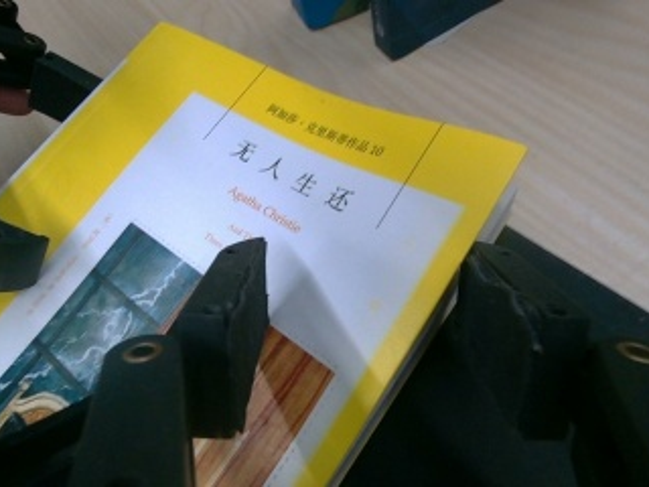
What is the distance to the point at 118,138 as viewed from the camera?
0.144m

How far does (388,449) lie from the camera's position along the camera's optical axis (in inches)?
5.03

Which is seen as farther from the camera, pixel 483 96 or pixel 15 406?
pixel 483 96

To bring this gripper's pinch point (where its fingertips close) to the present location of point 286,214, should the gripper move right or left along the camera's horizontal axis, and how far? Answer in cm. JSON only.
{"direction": "left", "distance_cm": 1.9}

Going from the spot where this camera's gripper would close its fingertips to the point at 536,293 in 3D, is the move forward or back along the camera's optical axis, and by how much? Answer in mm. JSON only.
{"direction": "back", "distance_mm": 39}

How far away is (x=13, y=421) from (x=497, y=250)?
0.381 ft

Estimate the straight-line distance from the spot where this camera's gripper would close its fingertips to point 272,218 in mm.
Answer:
27

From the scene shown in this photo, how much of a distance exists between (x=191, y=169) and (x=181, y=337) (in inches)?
2.93

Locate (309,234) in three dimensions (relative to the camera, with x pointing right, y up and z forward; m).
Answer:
(-0.004, 0.002, 0.108)

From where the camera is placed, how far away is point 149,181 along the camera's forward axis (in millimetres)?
132

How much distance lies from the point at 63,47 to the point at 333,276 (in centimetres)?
25.4

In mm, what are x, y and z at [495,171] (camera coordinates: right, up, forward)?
(41, 17, 104)

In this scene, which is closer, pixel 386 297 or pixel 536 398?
pixel 536 398

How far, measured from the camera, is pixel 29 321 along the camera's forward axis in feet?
0.366

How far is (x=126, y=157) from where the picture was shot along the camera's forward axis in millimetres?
139

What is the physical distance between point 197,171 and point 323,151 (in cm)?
3.8

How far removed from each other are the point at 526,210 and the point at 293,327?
0.110 metres

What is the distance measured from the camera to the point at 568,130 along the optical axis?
0.174 metres

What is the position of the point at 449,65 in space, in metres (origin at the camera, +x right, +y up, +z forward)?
(0.056, 0.080, 0.198)

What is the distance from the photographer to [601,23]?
0.191 m

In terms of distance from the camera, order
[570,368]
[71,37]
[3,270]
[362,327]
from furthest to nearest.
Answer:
1. [71,37]
2. [3,270]
3. [362,327]
4. [570,368]

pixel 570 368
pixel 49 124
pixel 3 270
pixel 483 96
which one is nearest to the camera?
pixel 570 368

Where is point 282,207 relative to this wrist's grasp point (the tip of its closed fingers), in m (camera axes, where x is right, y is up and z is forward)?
(-0.020, 0.018, 0.003)

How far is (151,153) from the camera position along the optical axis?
5.43 inches

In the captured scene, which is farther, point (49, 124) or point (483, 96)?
point (49, 124)

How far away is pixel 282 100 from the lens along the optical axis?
5.36 inches

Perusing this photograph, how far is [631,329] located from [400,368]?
2.23 inches
